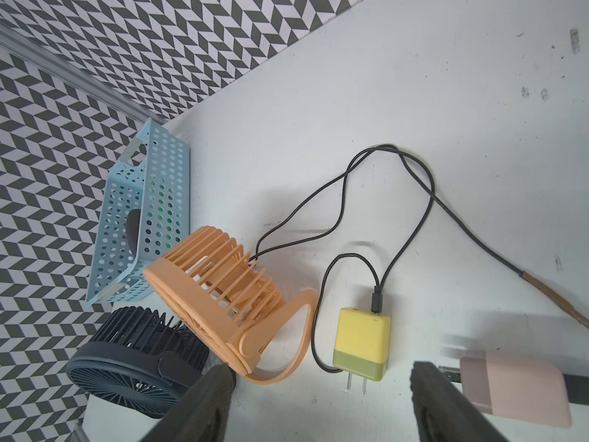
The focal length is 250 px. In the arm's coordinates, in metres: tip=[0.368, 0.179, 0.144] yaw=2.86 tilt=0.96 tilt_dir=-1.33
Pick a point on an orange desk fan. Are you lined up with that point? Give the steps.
Orange desk fan: at (216, 302)
Spot straight below the gripper: (404, 345)
Error right in the picture ~ -0.105 m
Error up in the picture ~ 0.028 m
Picture right, in the arm's axes = (cos(yaw), sin(yaw)) = (cos(2.86), sin(2.86)) = (-0.961, 0.278)
Picture up, in the arm's axes = (-sin(yaw), cos(yaw)) = (-0.278, -0.961)
Move = error right * picture right + error up * picture up = -0.105 * (-0.961, 0.278) + 0.028 * (-0.278, -0.961) = (0.093, -0.056) m
Goal = tip + move = (0.368, 0.179) + (0.093, -0.056) = (0.461, 0.123) m
Length of the move = sqrt(0.093**2 + (-0.056)**2) = 0.109 m
Lined up (within 0.02 m)? 0.109 >= 0.02, so no
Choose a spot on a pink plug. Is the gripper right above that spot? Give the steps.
Pink plug: at (515, 386)
Spot straight below the gripper: (404, 345)
Error right in the picture ~ 0.064 m
Error up in the picture ~ -0.014 m
Picture right, in the arm's axes = (cos(yaw), sin(yaw)) = (cos(2.86), sin(2.86)) = (-0.961, 0.278)
Picture up, in the arm's axes = (-sin(yaw), cos(yaw)) = (-0.278, -0.961)
Move = error right * picture right + error up * picture up = 0.064 * (-0.961, 0.278) + (-0.014) * (-0.278, -0.961) = (-0.058, 0.031) m
Goal = tip + move = (0.368, 0.179) + (-0.058, 0.031) = (0.310, 0.210) m
Length of the move = sqrt((-0.058)**2 + 0.031**2) = 0.066 m
Lined up (within 0.02 m)? 0.066 >= 0.02, so no
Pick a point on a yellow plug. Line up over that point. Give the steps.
Yellow plug: at (360, 339)
Spot straight below the gripper: (404, 345)
Error right in the picture ~ -0.023 m
Error up in the picture ~ 0.005 m
Picture right, in the arm's axes = (cos(yaw), sin(yaw)) = (cos(2.86), sin(2.86)) = (-0.961, 0.278)
Picture up, in the arm's axes = (-sin(yaw), cos(yaw)) = (-0.278, -0.961)
Move = error right * picture right + error up * picture up = -0.023 * (-0.961, 0.278) + 0.005 * (-0.278, -0.961) = (0.021, -0.011) m
Goal = tip + move = (0.368, 0.179) + (0.021, -0.011) = (0.389, 0.168) m
Length of the move = sqrt(0.021**2 + (-0.011)**2) = 0.024 m
Lined up before the move (within 0.02 m)? 0.024 >= 0.02, so no
